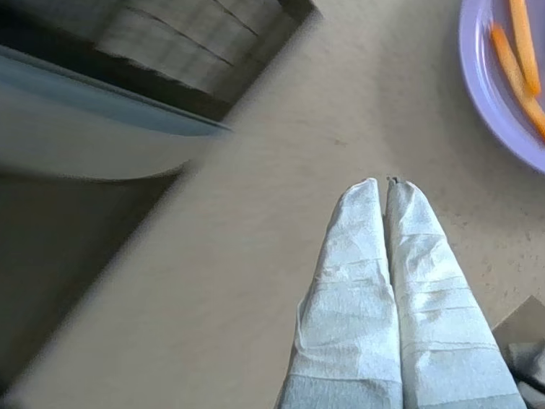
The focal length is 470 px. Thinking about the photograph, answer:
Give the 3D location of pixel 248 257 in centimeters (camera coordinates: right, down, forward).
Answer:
(-1.7, 4.0, 35.8)

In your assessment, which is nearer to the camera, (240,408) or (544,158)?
(544,158)

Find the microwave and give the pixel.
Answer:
(53, 75)

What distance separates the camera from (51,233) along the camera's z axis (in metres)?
0.379

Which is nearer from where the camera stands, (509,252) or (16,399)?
(509,252)

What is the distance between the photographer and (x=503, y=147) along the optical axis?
28.9 cm

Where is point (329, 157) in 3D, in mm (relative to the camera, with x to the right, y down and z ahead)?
(42, -34, 332)

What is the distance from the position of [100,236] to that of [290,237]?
0.148 m

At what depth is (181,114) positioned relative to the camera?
10.90 inches

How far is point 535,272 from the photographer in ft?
0.917

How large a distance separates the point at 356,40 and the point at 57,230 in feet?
0.868

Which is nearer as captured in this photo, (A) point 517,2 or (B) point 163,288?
(A) point 517,2

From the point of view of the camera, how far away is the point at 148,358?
1.290 ft

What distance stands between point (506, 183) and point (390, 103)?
0.095 meters

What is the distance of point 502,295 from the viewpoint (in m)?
0.288

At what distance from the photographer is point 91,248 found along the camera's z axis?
0.381 m

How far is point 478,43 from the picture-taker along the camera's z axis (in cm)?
28.1

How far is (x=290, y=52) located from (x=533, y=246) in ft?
0.704
